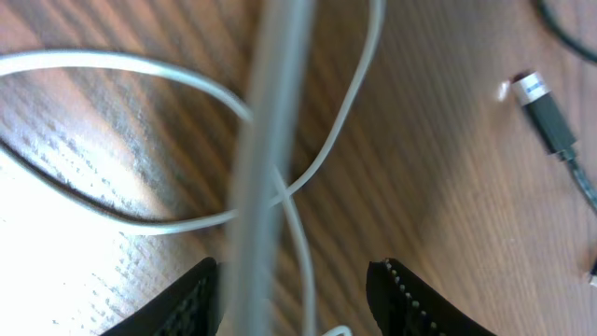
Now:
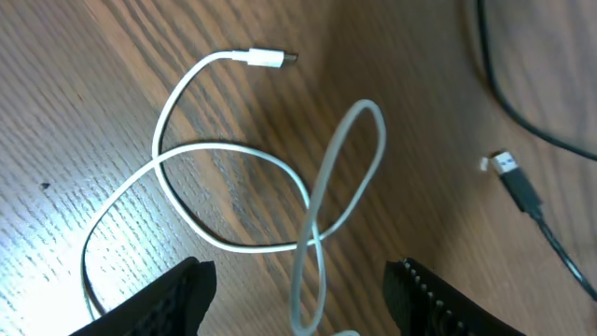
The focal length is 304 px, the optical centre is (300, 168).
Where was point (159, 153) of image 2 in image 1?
out of view
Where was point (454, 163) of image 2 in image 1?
[469, 91]
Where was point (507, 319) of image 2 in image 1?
[509, 275]
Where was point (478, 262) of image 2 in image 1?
[485, 217]
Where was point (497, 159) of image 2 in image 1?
[522, 83]
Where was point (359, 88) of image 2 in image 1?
out of view
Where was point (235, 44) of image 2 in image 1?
out of view
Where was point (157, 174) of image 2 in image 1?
out of view
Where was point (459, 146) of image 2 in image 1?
[477, 65]
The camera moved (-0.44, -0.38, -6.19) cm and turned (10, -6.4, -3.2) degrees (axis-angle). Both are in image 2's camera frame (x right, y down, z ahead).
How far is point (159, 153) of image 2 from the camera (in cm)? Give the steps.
In image 1: out of view, so can't triangulate
Depth ≈ 15.0 cm
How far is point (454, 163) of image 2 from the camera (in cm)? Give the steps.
In image 1: (469, 91)
Lens distortion: small
Without the rotation = (469, 91) rotated by (-10, 6.4, 3.2) degrees = (514, 153)
Disparity in x = 514 - 454 = 60 px
Pixels from centre = 514 - 300 = 214 px
Depth = (focal length × move right - pixels from centre × move ahead) / disparity = (304 × (-0.44) - 214 × (-6.19)) / 60 = (-133.76 - (-1324.66)) / 60 = 1190.9 / 60 = 19.8 cm
